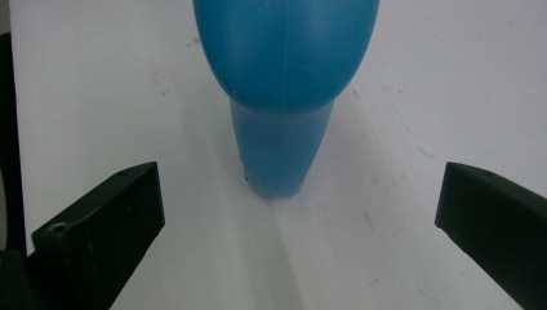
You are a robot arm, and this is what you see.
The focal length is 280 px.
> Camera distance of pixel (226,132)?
Around 22.7 centimeters
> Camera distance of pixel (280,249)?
Around 19.7 centimeters
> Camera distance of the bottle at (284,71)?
Around 7.1 centimeters
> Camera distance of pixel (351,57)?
Around 7.3 centimeters
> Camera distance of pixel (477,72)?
Around 24.7 centimeters
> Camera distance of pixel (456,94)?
Around 23.9 centimeters
